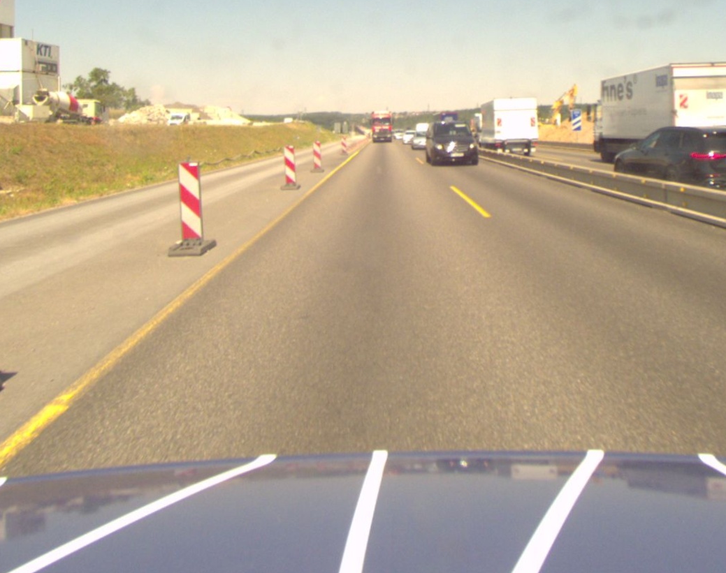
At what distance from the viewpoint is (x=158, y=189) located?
19738mm

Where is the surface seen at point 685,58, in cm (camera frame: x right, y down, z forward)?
(936, -647, 1710)

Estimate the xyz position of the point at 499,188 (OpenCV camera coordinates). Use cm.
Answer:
(364, -258, 1656)

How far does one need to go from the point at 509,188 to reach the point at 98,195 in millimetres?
12006

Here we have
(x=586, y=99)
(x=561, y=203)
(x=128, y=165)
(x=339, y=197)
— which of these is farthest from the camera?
(x=586, y=99)

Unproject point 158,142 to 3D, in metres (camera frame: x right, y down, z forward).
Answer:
(-11.65, -8.27, 35.78)

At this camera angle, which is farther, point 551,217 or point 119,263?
point 551,217

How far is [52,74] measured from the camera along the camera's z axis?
191ft

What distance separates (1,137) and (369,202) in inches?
608

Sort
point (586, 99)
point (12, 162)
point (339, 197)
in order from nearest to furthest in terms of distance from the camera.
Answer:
point (339, 197) < point (12, 162) < point (586, 99)

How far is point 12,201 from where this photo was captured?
718 inches

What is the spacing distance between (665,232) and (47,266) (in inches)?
347

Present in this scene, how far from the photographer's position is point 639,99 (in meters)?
20.6

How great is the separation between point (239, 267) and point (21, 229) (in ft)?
21.4

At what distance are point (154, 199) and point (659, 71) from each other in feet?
51.3

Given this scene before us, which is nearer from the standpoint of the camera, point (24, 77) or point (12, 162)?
point (12, 162)

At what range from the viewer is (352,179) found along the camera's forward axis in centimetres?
2093

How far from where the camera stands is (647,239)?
9.03m

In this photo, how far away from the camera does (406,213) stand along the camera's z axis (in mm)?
12434

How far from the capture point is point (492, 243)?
30.3 feet

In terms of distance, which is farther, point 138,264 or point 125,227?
point 125,227

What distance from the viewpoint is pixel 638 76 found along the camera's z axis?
67.0 ft

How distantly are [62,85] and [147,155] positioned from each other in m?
35.8
